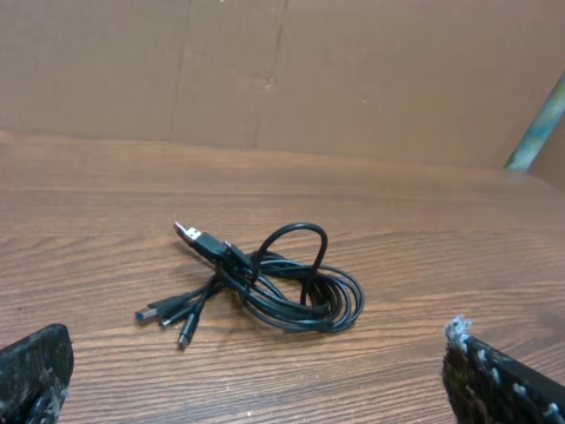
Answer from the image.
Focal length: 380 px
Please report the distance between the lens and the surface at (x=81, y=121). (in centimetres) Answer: 53.6 cm.
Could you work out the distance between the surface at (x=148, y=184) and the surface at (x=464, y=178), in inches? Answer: The distance is about 25.5 in.
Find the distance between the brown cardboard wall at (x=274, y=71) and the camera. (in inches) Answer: Looks like 24.1 in.
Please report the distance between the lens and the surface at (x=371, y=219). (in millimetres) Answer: 549 mm from the camera.
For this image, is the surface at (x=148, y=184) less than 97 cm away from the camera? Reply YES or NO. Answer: YES
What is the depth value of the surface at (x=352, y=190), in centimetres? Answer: Looks like 61.9 cm.
